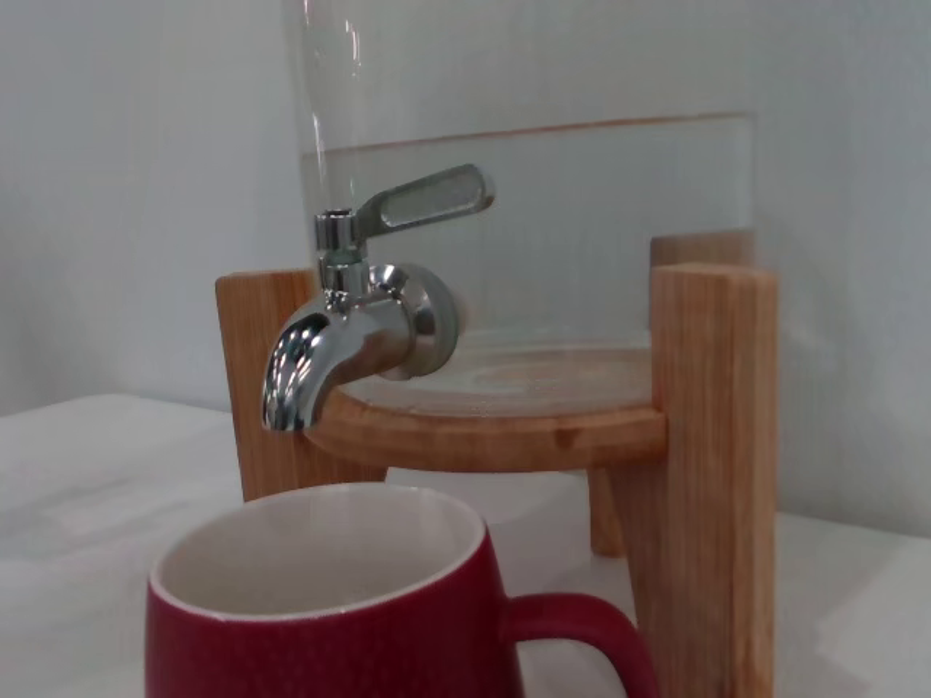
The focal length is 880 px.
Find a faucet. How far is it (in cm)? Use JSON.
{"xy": [352, 325], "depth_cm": 22.6}
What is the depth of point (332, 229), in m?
0.22
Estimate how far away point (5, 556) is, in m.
0.44
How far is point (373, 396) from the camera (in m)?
0.26
